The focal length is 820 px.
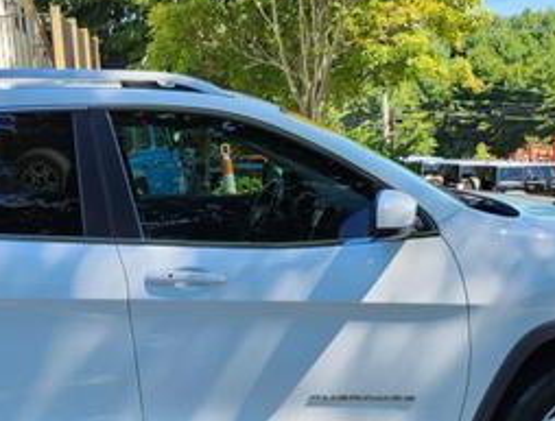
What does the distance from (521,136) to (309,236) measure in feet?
114

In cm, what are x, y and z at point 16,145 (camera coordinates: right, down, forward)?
(-92, -23, 285)

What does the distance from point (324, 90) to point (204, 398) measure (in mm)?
15099

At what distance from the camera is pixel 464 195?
3559mm

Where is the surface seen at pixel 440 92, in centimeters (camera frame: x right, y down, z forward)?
(473, -342, 2637)

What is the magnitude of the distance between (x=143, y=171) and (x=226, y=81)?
16.3 metres

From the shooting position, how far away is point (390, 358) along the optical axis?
9.63 ft

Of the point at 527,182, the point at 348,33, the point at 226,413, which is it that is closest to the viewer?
the point at 226,413

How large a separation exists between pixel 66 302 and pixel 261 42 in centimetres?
1542

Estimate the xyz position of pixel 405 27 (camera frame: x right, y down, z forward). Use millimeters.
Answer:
(2258, -3304, 16272)

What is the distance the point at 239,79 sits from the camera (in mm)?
18660

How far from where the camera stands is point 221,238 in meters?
2.91

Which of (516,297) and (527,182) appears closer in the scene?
(516,297)

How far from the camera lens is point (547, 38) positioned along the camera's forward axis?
35675mm

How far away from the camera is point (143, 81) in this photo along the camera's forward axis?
3.17 metres

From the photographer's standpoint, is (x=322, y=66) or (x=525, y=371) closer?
(x=525, y=371)

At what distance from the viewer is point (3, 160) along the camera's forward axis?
283cm

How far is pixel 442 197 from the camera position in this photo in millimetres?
3092

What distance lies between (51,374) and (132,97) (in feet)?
3.39

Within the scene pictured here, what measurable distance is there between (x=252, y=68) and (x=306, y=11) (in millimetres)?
2152

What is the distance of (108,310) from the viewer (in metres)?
2.74

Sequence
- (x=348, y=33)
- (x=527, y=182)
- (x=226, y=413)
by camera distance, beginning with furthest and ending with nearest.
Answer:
(x=527, y=182) > (x=348, y=33) > (x=226, y=413)
